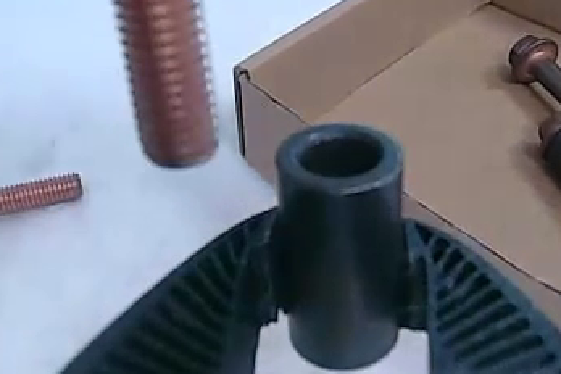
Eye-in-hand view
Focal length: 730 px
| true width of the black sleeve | 22 millimetres |
